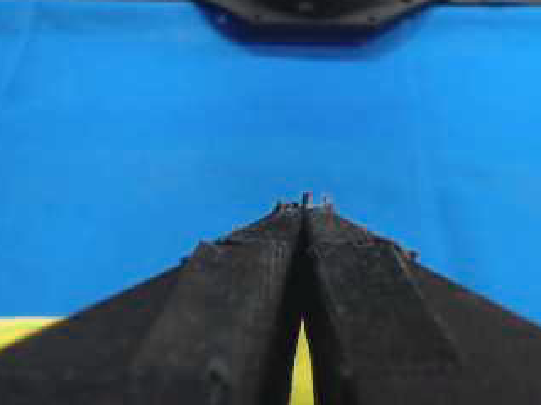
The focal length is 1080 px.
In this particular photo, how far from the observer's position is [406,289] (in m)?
0.11

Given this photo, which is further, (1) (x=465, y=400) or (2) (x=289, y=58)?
(2) (x=289, y=58)

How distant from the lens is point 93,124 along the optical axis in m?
0.64

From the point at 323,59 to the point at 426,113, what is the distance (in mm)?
84

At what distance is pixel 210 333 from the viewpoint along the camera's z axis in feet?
0.30

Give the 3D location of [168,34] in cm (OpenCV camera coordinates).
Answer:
(-6.7, -11.1, 71.1)

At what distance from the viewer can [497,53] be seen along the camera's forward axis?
68.7 centimetres

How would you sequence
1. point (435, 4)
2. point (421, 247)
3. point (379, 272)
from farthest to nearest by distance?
point (435, 4), point (421, 247), point (379, 272)

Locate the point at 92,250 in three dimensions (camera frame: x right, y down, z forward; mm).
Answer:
(-91, 25, 550)

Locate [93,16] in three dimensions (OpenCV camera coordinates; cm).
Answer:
(-11.9, -12.6, 72.9)

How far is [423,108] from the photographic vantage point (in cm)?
64.2

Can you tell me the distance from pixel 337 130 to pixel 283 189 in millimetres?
64

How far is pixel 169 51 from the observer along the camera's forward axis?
2.281 feet

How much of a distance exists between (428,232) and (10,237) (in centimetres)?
21.6

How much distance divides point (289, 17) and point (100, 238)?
0.729 ft

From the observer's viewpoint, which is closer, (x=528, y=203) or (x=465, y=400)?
(x=465, y=400)

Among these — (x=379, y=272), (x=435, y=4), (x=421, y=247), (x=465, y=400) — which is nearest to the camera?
(x=465, y=400)

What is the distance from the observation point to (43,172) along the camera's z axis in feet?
1.97

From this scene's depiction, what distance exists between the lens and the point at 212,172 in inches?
23.64

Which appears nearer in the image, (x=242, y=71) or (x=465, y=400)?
(x=465, y=400)

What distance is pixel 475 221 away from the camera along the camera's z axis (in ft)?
1.84

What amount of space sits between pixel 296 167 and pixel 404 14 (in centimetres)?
16.6

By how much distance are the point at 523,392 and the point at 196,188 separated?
517mm
